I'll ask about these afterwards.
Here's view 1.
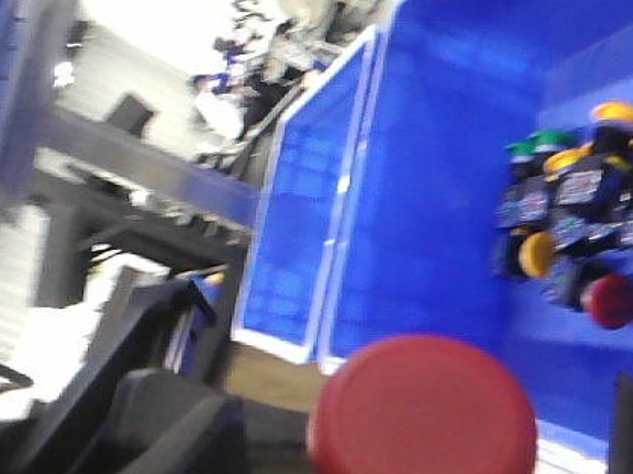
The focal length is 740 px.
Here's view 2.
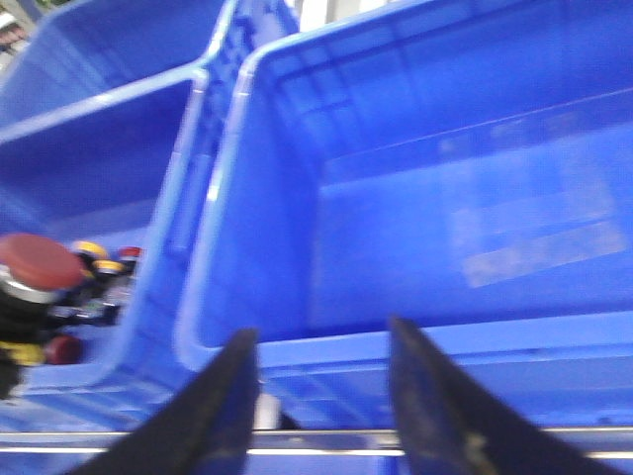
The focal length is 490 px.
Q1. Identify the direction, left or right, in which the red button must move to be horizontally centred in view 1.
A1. left

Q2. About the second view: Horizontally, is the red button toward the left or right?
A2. left

